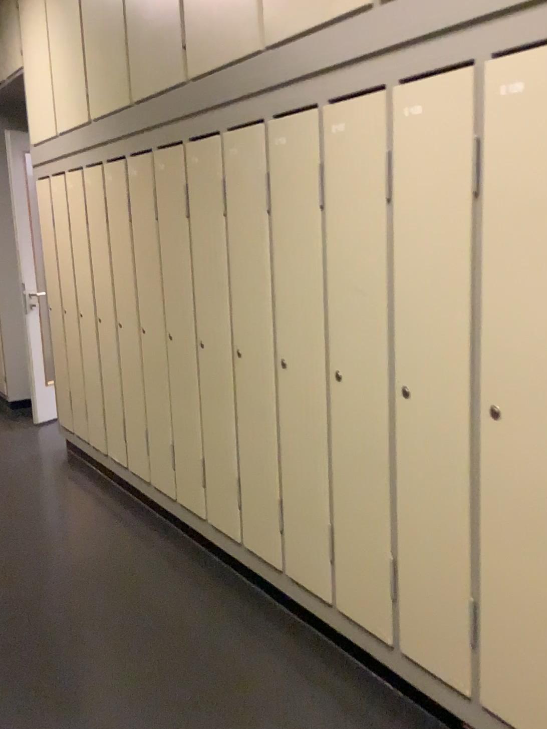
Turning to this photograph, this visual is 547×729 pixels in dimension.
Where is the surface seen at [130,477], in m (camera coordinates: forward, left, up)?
(4.28, 0.77, -0.61)

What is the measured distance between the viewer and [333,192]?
91.6 inches

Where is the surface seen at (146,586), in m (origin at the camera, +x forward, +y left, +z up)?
(3.19, 0.51, -0.89)

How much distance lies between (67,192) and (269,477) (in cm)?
262

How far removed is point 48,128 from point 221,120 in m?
2.23

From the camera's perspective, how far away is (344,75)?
2.22m

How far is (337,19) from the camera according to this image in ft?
7.25

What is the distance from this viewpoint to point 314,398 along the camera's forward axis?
2.54 m

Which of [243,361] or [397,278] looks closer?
[397,278]

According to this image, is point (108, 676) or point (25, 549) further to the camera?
point (25, 549)

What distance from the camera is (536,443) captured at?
5.80 ft

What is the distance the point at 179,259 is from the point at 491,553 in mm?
1924

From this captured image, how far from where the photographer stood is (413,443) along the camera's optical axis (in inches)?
84.7

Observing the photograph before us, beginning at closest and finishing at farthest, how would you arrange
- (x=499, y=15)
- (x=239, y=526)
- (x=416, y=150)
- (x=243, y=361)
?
1. (x=499, y=15)
2. (x=416, y=150)
3. (x=243, y=361)
4. (x=239, y=526)

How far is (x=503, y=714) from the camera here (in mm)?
1971

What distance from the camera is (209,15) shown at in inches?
112

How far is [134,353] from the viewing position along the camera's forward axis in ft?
13.0

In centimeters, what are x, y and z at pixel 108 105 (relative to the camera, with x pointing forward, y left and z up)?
(382, 79, 123)

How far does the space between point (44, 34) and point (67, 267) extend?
1.33 m

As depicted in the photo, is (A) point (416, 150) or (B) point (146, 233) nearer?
(A) point (416, 150)

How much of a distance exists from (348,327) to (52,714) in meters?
1.45

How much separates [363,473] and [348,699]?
676mm

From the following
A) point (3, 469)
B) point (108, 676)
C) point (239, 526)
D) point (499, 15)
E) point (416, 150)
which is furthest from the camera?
point (3, 469)
